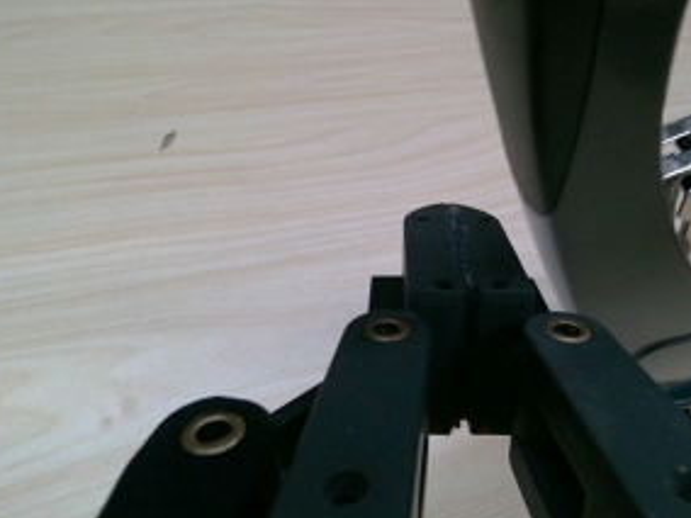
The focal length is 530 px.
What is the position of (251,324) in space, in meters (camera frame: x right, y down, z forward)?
(-0.039, 0.028, 0.235)

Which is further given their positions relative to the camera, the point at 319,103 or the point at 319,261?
the point at 319,103

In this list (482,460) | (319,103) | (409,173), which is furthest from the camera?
(319,103)

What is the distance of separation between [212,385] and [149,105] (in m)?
0.175

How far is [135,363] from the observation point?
0.727 feet

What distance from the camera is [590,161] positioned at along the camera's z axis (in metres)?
0.097

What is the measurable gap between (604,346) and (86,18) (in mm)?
386

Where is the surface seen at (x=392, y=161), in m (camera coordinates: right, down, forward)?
(0.028, -0.056, 0.301)

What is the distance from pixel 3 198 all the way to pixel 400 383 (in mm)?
263

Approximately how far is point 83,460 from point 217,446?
0.549 ft

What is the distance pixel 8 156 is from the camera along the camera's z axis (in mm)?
281

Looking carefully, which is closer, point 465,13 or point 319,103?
point 319,103

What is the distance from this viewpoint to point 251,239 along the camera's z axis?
262 mm

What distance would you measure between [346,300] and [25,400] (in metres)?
0.127

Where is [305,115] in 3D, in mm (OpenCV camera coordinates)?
(-23, -85, 318)

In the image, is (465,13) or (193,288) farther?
(465,13)

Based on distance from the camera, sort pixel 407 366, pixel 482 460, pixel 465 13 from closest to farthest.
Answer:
pixel 407 366 → pixel 482 460 → pixel 465 13

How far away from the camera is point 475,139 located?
0.317 m

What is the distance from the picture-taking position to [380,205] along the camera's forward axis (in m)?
0.280

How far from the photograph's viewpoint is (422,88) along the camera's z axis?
0.342m

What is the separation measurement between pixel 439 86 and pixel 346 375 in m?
0.314

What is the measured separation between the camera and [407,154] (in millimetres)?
305

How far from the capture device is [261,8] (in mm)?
381
